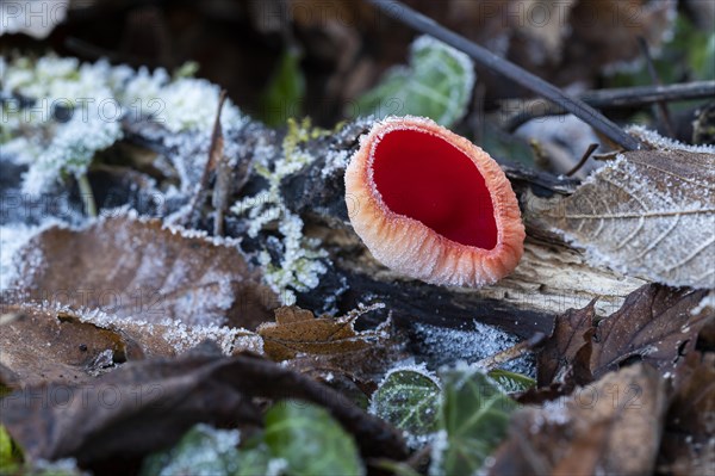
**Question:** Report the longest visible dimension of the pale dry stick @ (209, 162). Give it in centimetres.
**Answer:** 2.6 centimetres.

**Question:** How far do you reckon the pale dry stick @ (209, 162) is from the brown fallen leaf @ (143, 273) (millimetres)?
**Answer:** 24 millimetres.

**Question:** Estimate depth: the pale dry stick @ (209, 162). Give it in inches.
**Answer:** 8.3 inches.

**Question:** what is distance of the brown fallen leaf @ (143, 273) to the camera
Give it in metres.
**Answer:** 0.207 metres.

